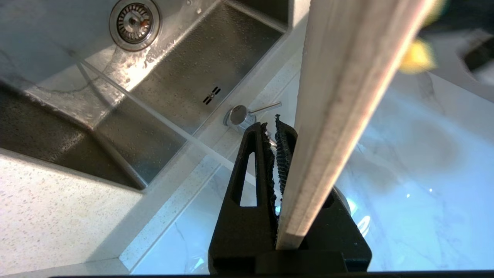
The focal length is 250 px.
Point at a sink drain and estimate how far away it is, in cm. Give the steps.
Position in the image: (134, 16)
Opposite edges: (109, 25), (159, 25)
Size in the image = 159 - 109 = 50 px
Actual size: about 10.6 cm
Depth = focal length * actual size / size in the image = 250 * 10.6 / 50 = 53.0 cm
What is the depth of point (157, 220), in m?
0.569
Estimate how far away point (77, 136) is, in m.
0.474
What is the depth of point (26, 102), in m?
0.406
